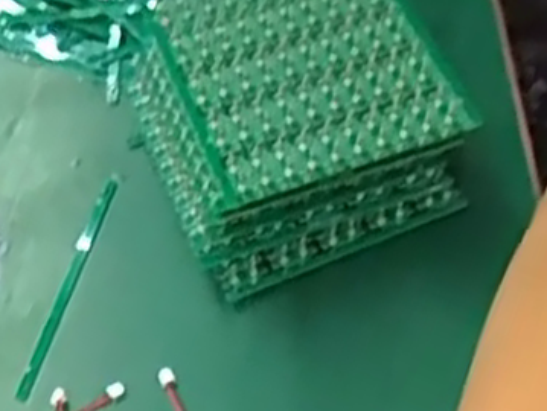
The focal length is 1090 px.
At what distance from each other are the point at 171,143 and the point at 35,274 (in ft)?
0.215

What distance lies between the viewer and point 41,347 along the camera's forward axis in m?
0.352

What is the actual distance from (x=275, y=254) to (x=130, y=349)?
0.188 ft

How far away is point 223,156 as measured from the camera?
334 mm

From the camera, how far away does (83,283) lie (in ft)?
1.193

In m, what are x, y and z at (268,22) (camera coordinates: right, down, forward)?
(-0.002, -0.061, 0.364)

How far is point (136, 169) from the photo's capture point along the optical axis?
39.5 cm

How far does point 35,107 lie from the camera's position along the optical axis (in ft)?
1.363

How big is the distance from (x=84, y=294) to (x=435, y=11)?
0.185 m

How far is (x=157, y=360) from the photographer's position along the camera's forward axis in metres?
0.346

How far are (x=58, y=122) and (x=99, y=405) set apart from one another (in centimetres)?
12.4

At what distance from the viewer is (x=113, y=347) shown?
1.147 feet

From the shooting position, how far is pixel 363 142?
1.096 ft

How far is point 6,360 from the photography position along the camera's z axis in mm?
350

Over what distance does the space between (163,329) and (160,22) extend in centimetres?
10.4

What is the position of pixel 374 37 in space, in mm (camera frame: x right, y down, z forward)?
(32, -55, 357)

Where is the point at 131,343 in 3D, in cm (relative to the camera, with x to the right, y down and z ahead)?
(-4.6, 4.5, 35.0)

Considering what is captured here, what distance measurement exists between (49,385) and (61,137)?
0.107 metres
